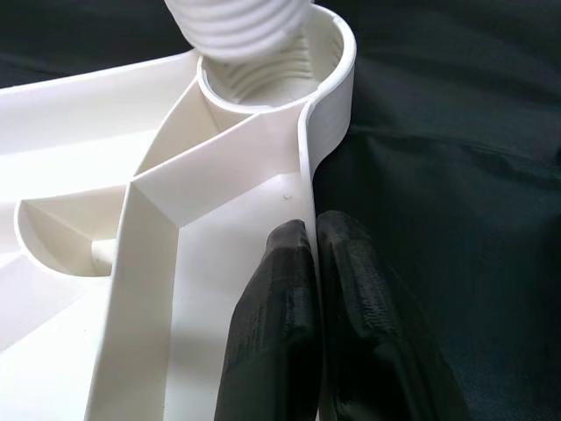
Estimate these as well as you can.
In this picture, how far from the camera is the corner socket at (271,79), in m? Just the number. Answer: 0.14
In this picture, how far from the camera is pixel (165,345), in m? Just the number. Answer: 0.11
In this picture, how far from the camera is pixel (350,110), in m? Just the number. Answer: 0.13
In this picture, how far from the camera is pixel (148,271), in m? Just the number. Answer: 0.12
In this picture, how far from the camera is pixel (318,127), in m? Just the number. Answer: 0.11
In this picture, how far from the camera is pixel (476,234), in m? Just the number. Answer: 0.11
